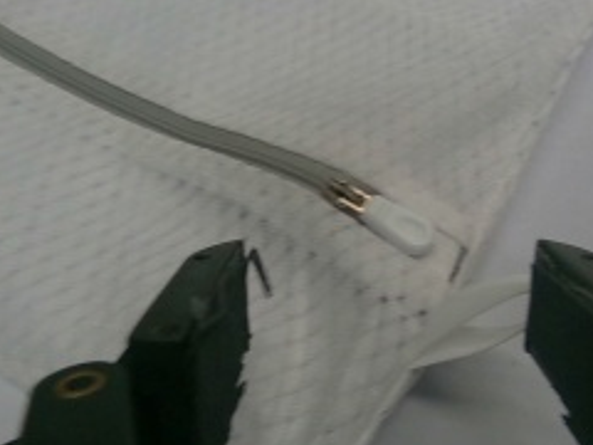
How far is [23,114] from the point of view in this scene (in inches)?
7.06

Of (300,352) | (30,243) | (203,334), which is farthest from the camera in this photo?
(30,243)

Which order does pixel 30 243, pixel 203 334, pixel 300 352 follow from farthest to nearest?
1. pixel 30 243
2. pixel 300 352
3. pixel 203 334

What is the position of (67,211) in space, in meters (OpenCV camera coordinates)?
(-0.063, -0.003, 0.156)

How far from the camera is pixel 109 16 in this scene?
0.199 metres

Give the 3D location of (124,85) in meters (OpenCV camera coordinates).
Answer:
(-0.055, -0.044, 0.183)

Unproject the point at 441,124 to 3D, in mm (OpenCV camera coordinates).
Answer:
(44, -29, 160)

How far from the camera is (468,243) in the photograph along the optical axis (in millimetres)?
138

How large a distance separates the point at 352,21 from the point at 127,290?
11.5 centimetres

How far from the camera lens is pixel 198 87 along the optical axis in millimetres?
179

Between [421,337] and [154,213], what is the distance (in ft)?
0.273

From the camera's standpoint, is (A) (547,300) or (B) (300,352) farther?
(B) (300,352)

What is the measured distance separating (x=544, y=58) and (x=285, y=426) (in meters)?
0.141

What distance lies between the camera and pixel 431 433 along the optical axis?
0.120 meters

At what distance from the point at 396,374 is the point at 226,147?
0.086 meters

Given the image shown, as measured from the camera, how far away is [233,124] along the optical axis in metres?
0.169

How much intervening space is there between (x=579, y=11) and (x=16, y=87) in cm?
19.1

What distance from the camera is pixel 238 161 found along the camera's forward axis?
0.518 feet

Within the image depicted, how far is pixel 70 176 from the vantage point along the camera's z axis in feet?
0.543

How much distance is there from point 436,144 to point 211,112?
2.77 inches

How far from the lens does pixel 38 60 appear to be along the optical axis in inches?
7.49

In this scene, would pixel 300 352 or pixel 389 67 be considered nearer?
pixel 300 352

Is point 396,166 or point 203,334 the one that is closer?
point 203,334
